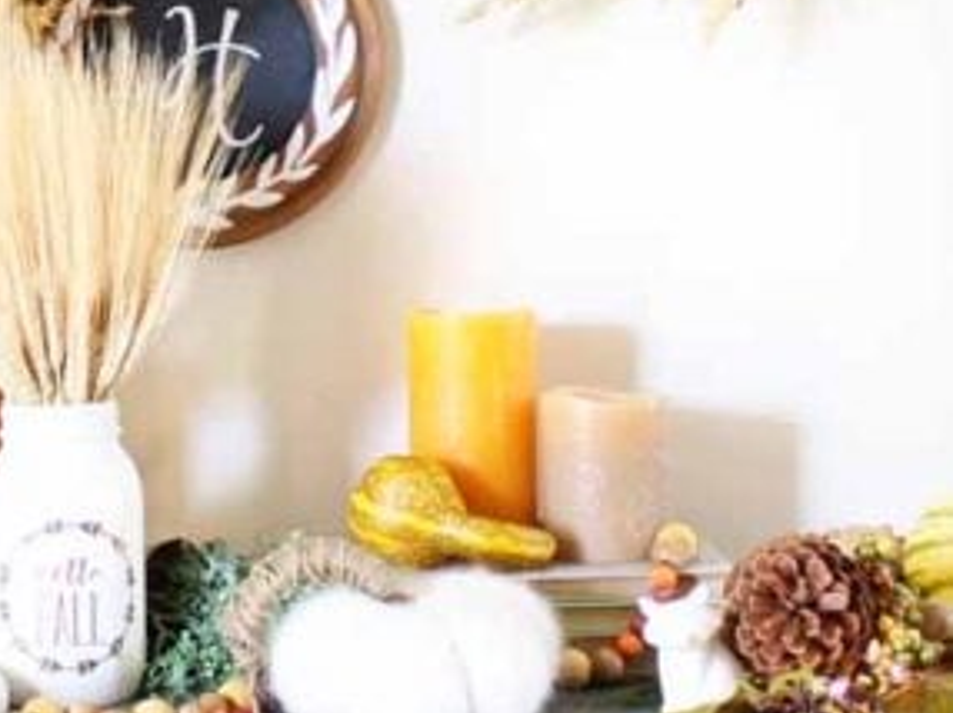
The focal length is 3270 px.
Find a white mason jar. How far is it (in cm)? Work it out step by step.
Location: (64, 554)
Edge pixels: (54, 404), (71, 701)
Size in the image = sqrt((71 - 54)^2 + (701 - 404)^2) = 297 px
True size ≈ 17.6 cm
Depth = focal length * true size / size in the image = 3270 * 17.6 / 297 = 193.8 cm
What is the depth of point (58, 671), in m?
1.944
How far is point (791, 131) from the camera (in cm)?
217.5
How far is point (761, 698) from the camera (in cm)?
183.2
